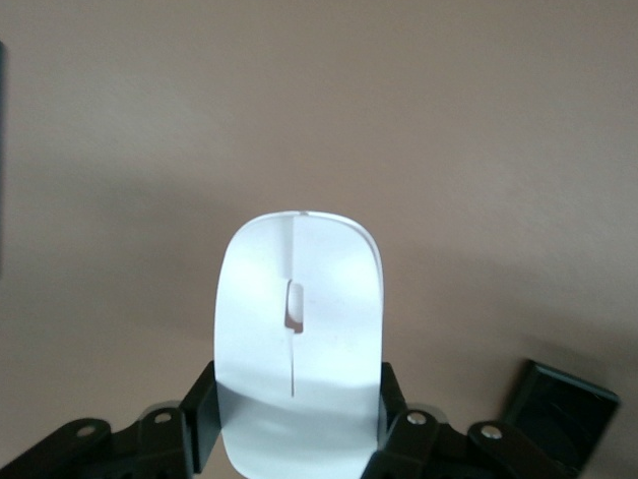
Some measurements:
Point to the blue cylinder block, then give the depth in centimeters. There isn't a blue cylinder block in this view.
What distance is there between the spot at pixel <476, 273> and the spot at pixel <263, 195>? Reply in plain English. Around 18.4 centimeters.
